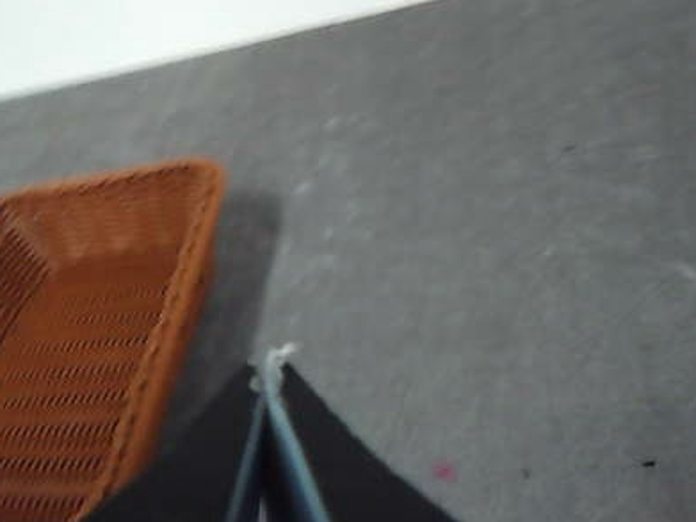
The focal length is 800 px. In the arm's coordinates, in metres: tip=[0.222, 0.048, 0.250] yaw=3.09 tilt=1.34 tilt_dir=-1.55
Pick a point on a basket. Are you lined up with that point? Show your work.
Basket: at (9, 405)
Where the gripper would land if lowered vertically: below the image
Gap right in the image ≈ -0.230 m
Gap up in the image ≈ 0.243 m
Image right, in the arm's axes = (cos(yaw), sin(yaw)) = (cos(3.09), sin(3.09)) = (-0.999, 0.052)
Image up, in the arm's axes = (-sin(yaw), cos(yaw)) = (-0.052, -0.999)
Move = gap right × image right + gap up × image up = -0.230 × (-0.999, 0.052) + 0.243 × (-0.052, -0.999) = (0.217, -0.255) m
Goal = tip + move = (0.222, 0.048) + (0.217, -0.255) = (0.439, -0.207) m
Distance to move = √(0.217² + (-0.255)²) = 0.335 m
Lined up (within 0.02 m)? 0.335 ≥ 0.02, so no
